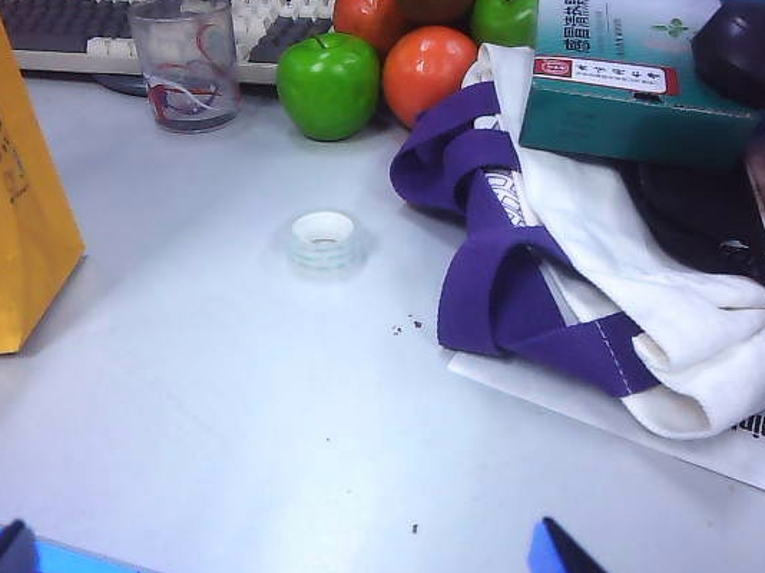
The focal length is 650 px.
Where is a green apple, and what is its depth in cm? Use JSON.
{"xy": [330, 83], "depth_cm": 47.1}
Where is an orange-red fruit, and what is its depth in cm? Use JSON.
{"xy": [431, 75], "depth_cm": 46.5}
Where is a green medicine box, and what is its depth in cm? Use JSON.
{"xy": [633, 72], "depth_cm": 33.0}
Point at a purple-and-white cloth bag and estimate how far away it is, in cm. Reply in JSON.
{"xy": [568, 280], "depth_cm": 28.6}
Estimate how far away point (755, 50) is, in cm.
30.1
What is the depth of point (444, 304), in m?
0.298
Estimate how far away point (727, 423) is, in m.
0.237
